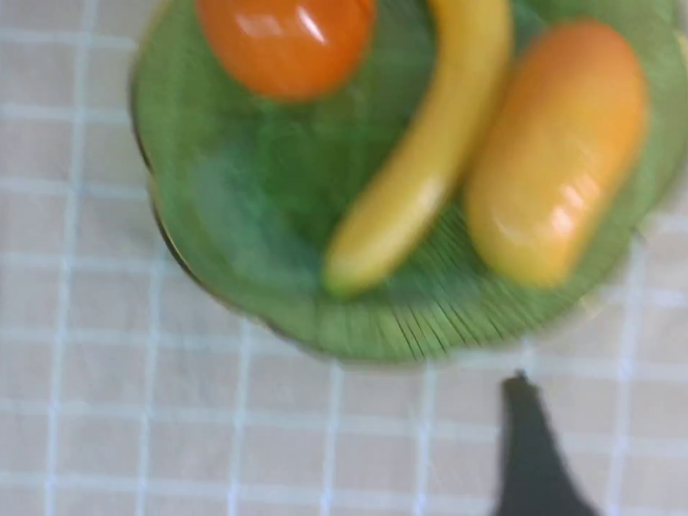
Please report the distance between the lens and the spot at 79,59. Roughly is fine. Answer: 36 cm
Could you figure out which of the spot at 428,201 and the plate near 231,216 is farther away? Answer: the plate near 231,216
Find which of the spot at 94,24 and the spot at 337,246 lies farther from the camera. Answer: the spot at 94,24
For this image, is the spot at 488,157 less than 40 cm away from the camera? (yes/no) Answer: yes
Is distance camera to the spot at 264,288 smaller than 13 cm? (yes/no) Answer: no
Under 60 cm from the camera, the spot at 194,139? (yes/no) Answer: yes
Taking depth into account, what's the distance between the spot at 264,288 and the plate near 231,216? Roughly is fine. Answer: 4 cm
